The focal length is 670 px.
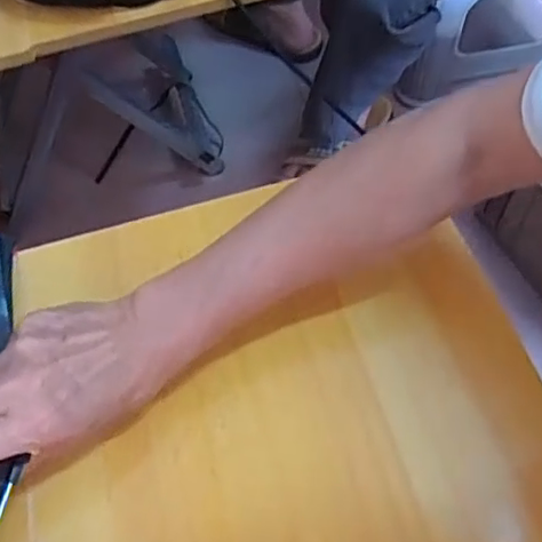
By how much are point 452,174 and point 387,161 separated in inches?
1.38

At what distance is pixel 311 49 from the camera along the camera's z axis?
49.54 inches

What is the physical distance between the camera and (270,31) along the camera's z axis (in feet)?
3.976

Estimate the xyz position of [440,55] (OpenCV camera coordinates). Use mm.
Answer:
(289, -368, 1109)

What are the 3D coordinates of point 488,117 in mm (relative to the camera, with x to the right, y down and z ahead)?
(111, -79, 338)

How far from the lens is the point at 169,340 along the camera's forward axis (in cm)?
37.2

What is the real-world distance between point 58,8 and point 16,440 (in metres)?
0.424

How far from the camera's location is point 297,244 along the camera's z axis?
381 mm

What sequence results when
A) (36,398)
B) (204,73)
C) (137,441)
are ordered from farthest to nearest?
(204,73), (137,441), (36,398)

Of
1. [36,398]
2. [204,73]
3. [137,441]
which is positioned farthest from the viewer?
[204,73]

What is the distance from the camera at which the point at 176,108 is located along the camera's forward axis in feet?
3.768

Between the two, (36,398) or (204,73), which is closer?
(36,398)

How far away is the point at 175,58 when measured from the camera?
46.61 inches

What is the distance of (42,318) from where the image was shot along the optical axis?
1.218 feet

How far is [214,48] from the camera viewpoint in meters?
1.216

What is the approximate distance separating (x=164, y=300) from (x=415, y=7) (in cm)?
47.1

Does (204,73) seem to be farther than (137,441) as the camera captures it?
Yes

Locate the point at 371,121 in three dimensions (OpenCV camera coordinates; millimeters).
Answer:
(180, -271, 1187)

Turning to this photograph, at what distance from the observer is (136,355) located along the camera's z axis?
0.367 metres

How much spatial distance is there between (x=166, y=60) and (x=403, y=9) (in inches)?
24.35

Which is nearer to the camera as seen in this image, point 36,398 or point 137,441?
point 36,398

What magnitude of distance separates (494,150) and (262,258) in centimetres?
13.7

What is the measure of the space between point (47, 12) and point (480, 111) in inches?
17.56
